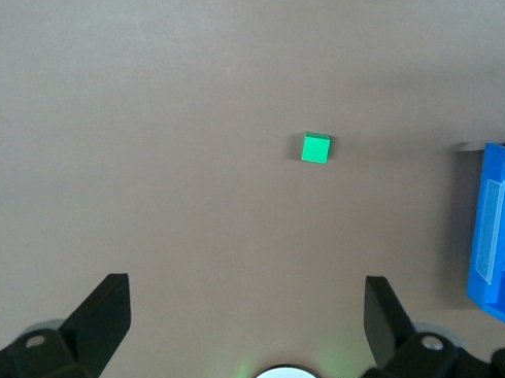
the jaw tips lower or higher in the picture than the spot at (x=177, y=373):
higher
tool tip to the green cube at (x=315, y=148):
41.9 cm
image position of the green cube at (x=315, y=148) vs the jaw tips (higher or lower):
higher
